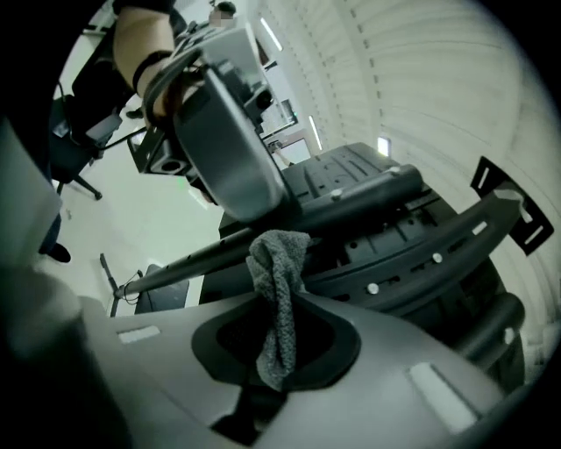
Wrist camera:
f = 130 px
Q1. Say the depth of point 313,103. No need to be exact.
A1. Approx. 331 cm

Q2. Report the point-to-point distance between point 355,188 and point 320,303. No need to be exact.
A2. Approx. 14 cm

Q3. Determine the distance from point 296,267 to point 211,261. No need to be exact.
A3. Approx. 16 cm

